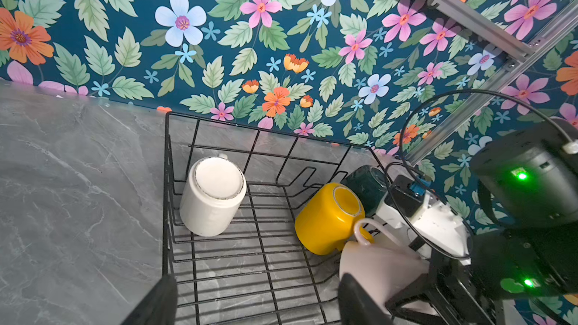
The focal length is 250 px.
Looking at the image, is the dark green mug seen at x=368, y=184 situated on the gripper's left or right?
right
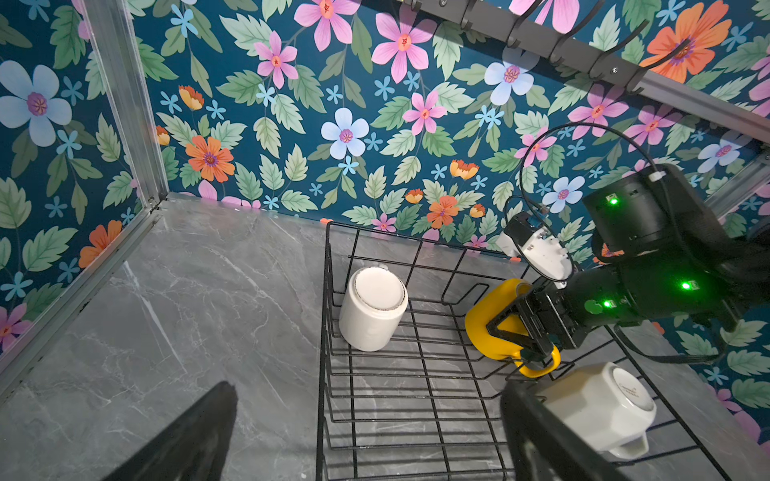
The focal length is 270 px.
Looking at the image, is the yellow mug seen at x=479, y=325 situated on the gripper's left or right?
right
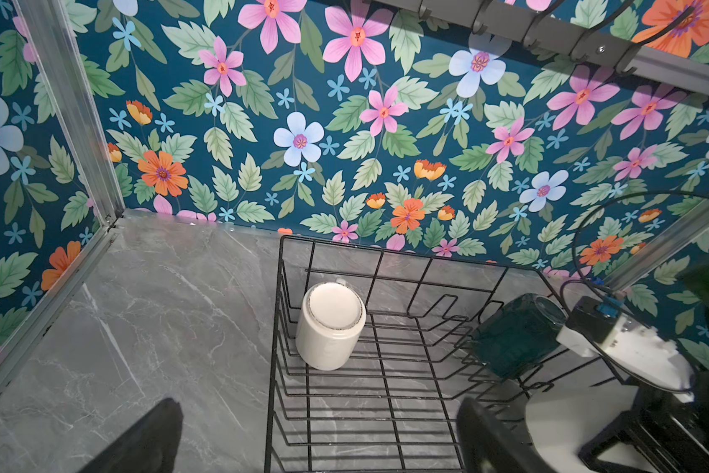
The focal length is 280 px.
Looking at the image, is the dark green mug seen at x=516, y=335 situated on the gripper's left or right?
right
